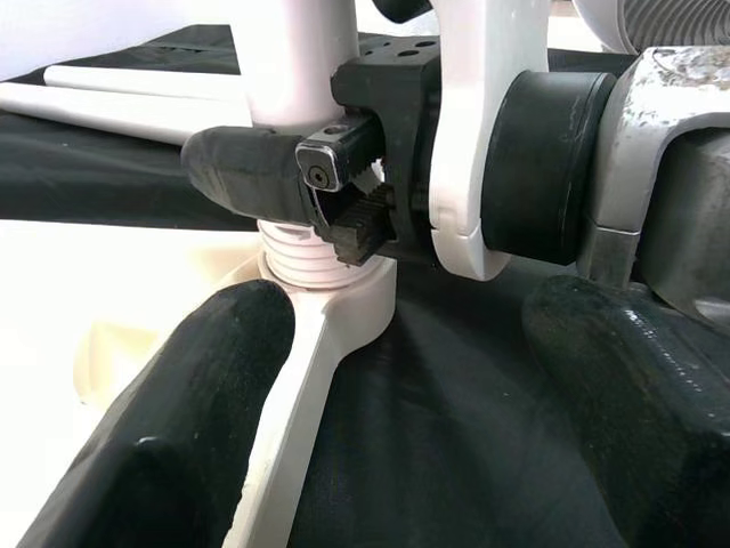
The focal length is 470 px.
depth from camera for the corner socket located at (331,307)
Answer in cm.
18 centimetres.

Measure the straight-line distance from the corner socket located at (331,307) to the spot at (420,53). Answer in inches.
4 inches.

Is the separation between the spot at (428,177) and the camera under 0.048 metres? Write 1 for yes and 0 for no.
0

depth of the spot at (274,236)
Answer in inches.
6 inches.

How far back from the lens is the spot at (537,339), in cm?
9 centimetres.

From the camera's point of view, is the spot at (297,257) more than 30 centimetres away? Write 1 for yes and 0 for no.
0

